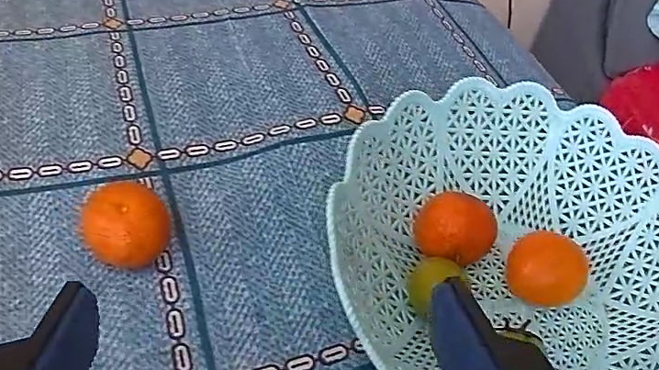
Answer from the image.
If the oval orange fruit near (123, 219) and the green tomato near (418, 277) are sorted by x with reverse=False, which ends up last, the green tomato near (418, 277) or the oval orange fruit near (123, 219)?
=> The green tomato
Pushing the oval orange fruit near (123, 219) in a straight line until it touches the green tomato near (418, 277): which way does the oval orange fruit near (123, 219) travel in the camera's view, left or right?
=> Right
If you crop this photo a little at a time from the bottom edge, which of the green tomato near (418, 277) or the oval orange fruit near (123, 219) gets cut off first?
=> The green tomato
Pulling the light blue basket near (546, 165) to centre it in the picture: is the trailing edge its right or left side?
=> Right
